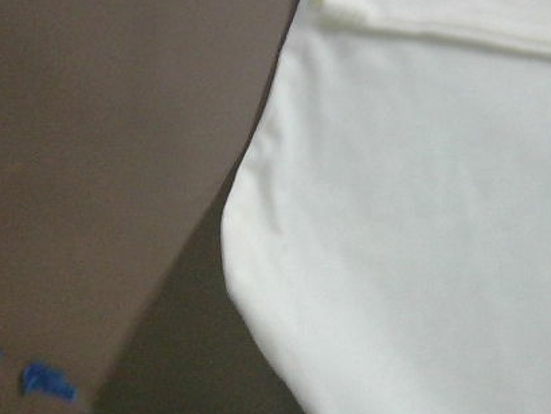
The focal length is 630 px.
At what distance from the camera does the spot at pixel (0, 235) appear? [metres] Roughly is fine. 0.27 meters
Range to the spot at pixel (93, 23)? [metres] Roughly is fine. 0.28 meters
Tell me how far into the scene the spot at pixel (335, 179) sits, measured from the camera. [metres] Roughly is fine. 0.29 meters
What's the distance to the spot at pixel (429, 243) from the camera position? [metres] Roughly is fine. 0.29 meters
